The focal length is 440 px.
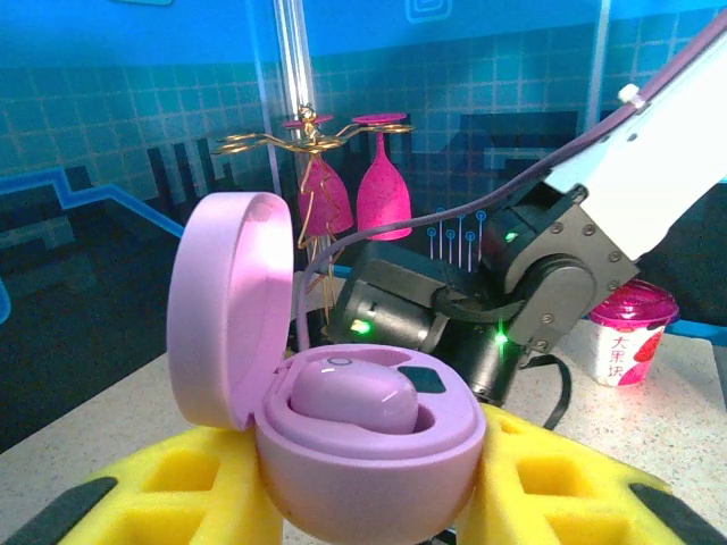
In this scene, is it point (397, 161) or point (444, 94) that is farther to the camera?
point (397, 161)

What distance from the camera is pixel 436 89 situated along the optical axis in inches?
28.11

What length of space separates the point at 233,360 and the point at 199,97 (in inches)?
27.71

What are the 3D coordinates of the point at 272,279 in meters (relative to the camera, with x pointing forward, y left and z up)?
(0.101, 0.021, -0.002)

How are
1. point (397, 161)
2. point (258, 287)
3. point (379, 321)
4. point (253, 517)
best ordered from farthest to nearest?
point (397, 161) > point (379, 321) > point (258, 287) > point (253, 517)

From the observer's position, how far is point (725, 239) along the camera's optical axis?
0.59 meters

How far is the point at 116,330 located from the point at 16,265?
0.15 meters

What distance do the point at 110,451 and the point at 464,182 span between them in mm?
631

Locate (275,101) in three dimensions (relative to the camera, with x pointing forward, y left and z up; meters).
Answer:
(0.808, 0.161, 0.312)

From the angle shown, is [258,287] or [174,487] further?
[258,287]

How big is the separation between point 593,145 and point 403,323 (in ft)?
0.49

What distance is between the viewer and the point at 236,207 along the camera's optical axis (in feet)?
0.21

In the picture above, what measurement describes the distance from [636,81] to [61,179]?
0.74 metres

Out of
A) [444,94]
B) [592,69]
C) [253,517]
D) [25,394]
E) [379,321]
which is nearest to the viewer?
[253,517]

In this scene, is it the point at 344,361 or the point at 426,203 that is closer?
the point at 344,361

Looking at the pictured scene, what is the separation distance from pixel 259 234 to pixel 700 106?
234 millimetres

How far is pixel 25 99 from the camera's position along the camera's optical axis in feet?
1.59

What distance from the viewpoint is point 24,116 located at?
48.6 cm

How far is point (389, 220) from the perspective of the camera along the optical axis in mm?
638

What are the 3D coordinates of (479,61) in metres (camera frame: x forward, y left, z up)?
(0.665, -0.176, 0.318)

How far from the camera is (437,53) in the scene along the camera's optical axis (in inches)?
27.24

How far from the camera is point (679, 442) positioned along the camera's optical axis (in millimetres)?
436

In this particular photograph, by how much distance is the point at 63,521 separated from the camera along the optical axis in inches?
2.03
